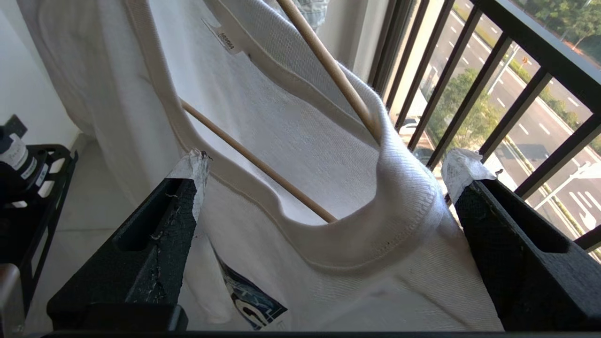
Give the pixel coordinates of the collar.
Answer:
[356, 244]

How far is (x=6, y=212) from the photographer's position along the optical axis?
398mm

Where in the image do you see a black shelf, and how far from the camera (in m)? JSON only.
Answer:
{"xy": [27, 188], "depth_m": 0.411}
